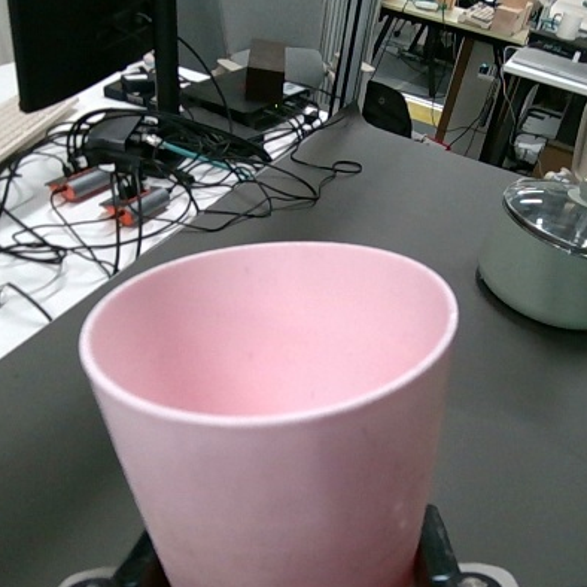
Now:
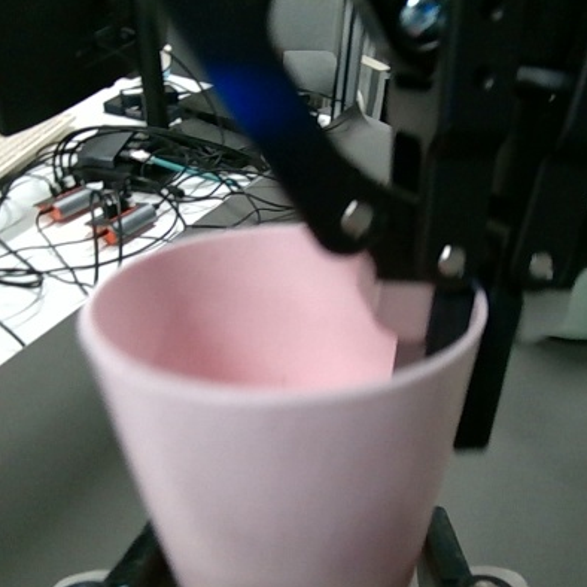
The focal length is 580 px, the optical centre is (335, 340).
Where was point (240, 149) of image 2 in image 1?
[247, 139]
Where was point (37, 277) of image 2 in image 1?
[57, 254]
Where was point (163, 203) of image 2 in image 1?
[175, 187]
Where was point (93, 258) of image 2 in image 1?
[111, 238]
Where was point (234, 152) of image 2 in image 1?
[242, 141]
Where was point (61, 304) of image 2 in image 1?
[83, 281]
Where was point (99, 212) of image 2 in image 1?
[113, 193]
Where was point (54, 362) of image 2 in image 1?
hidden
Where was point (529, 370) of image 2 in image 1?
[533, 357]
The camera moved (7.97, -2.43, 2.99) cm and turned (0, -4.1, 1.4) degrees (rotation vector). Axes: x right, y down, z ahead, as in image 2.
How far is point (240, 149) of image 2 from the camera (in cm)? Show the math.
Same point in image 1: (247, 139)
Lens distortion: small
Without the rotation = (247, 139) rotated by (0, 4.1, -1.4) degrees = (284, 142)
Disparity in x = 284 - 240 = 44 px
Pixels from centre = 284 - 335 = -51 px
Depth = (focal length * move right - pixels from centre * move ahead) / disparity = (580 * 7.97 - (-51) * 2.99) / 44 = (4622.6 - (-152.49)) / 44 = 4775.09 / 44 = 108.5 cm
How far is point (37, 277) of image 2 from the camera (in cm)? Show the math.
Same point in image 1: (57, 254)
Lens distortion: small
Without the rotation = (57, 254) rotated by (0, 4.1, -1.4) degrees = (104, 263)
Disparity in x = 104 - 37 = 67 px
Pixels from centre = 104 - 335 = -231 px
Depth = (focal length * move right - pixels from centre * move ahead) / disparity = (580 * 7.97 - (-231) * 2.99) / 67 = (4622.6 - (-690.69)) / 67 = 5313.29 / 67 = 79.3 cm
